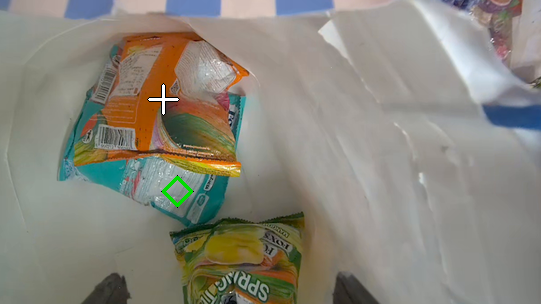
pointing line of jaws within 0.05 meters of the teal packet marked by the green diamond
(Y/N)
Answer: N
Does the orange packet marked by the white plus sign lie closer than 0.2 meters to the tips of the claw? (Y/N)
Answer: Y
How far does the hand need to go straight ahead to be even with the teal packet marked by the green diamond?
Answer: Approx. 0.177 meters
